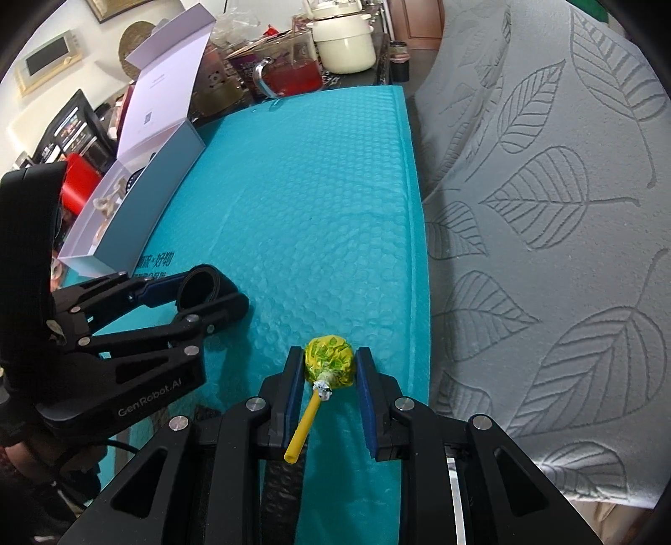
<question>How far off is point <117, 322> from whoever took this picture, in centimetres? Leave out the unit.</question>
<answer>20.5</answer>
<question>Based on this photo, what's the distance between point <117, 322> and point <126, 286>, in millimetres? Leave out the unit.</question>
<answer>123</answer>
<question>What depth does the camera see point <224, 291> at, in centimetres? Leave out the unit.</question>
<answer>15.9</answer>
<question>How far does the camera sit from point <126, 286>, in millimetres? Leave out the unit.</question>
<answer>132</answer>
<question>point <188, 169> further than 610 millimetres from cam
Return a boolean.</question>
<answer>False</answer>
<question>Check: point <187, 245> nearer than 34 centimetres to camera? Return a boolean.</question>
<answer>True</answer>
